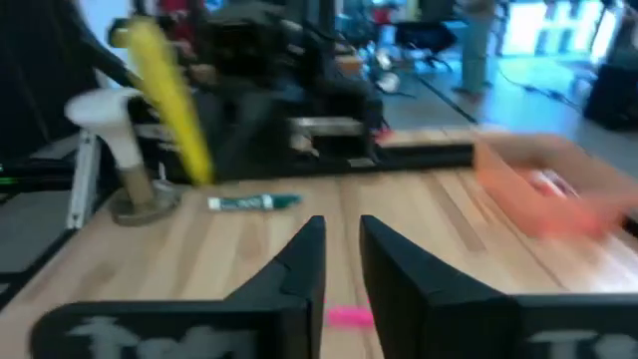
Operator: If the orange bin at (588, 214) were slid straight up to the top edge of the photo, would it still be in the left half? Answer in JSON.
Robot: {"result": "no"}
Operator: One statement says the orange bin at (588, 214) is right of the image centre; another says it is left. Which should be rejected, the first or the second? Answer in JSON.
Robot: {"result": "the second"}
